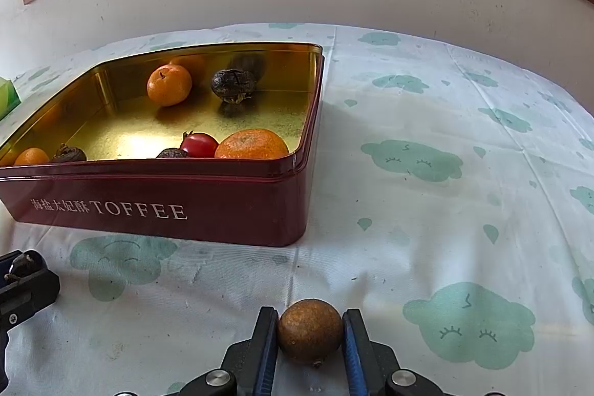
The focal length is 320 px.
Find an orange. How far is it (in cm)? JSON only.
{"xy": [249, 144], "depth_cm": 15.6}
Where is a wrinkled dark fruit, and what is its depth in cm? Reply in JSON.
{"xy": [232, 86], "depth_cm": 23.1}
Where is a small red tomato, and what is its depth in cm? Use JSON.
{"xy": [201, 146], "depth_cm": 17.0}
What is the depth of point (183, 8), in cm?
52.2
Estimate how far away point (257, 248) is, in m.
0.154
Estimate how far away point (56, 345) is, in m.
0.112
